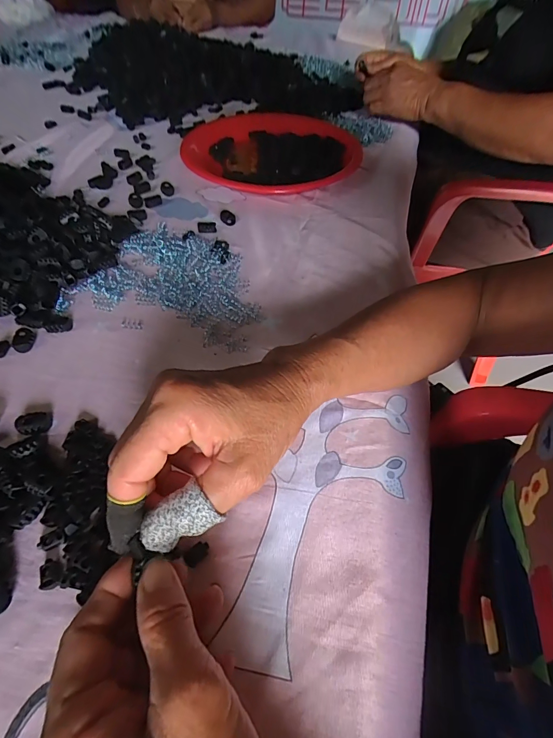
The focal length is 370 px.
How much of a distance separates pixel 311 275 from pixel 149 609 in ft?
1.06

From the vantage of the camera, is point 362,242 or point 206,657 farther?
point 362,242

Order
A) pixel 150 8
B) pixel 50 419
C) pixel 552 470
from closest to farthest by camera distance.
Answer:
1. pixel 552 470
2. pixel 50 419
3. pixel 150 8

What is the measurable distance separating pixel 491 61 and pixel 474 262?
1.000ft

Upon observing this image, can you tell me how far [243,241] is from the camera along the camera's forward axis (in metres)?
0.43

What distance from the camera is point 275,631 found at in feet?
0.68

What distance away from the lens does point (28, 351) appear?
1.059ft

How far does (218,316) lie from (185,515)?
20.8 cm

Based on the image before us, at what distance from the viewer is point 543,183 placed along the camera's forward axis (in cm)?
53.8

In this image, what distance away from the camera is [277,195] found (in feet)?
1.58

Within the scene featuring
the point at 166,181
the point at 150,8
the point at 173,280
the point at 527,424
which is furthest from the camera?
the point at 150,8

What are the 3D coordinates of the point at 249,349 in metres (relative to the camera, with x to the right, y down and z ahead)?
(-0.024, -0.018, 0.332)

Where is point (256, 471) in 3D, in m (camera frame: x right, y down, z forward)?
(-0.010, 0.053, 0.195)

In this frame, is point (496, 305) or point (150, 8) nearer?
point (496, 305)

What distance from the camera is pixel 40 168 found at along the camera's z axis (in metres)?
0.52

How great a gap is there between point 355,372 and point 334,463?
0.221 feet

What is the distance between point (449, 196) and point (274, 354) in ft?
1.57

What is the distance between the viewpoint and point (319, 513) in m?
0.25

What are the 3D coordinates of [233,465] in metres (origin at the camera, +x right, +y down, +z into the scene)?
(-0.022, 0.050, 0.193)

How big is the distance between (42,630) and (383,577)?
19.5 centimetres

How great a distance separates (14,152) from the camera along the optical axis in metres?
0.55

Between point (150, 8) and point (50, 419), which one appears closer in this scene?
point (50, 419)

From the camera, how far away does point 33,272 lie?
0.36m
